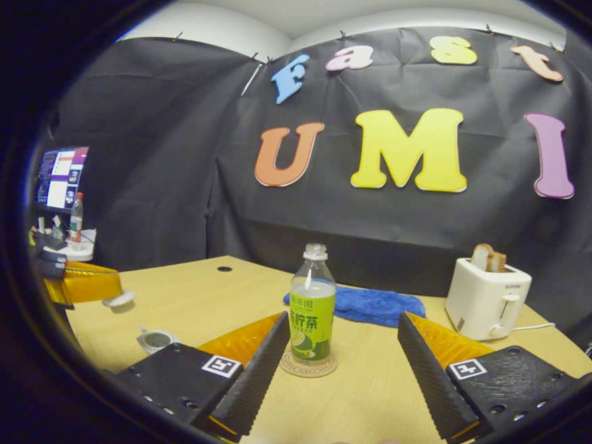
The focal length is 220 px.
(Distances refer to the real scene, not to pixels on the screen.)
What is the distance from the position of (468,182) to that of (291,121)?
69.4 centimetres

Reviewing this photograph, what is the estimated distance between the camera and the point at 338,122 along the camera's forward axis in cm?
65.2

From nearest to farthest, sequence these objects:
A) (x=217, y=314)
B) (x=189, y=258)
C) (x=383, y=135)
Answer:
1. (x=217, y=314)
2. (x=383, y=135)
3. (x=189, y=258)

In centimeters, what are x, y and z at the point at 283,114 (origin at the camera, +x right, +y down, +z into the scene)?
(-7.8, -51.9, 83.0)

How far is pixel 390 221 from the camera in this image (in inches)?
19.91

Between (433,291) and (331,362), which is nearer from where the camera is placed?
(331,362)

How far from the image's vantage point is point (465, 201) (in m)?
0.387

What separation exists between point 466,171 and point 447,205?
0.114m

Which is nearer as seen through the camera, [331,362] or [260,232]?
[331,362]

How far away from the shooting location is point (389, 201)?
514 mm

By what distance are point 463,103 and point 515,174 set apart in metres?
0.291

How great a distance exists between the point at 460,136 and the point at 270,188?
642 mm

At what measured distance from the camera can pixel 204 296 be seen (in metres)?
0.459

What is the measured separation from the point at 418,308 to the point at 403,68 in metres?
0.876

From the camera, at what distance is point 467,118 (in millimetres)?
384

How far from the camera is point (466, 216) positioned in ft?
1.256

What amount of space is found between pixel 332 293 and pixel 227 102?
1.257m

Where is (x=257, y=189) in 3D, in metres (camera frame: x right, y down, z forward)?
(-0.151, -0.137, 0.816)

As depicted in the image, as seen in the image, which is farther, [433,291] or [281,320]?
[433,291]

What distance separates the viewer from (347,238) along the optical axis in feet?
1.872

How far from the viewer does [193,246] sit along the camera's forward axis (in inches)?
36.78

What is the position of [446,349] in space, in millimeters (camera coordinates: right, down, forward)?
(68, 74, 69)

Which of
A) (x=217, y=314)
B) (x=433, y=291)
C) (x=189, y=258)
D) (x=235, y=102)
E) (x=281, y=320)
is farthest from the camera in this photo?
(x=235, y=102)
